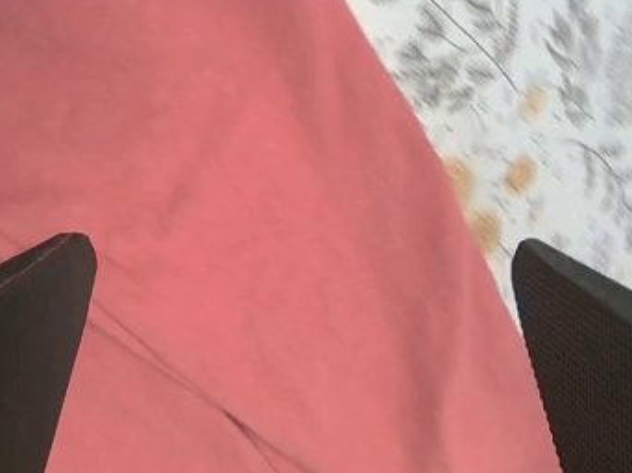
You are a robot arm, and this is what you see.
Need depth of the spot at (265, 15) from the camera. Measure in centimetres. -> Roughly 24.4 cm.
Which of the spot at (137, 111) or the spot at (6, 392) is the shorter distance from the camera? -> the spot at (6, 392)
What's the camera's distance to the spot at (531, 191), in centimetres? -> About 37.2 cm from the camera.
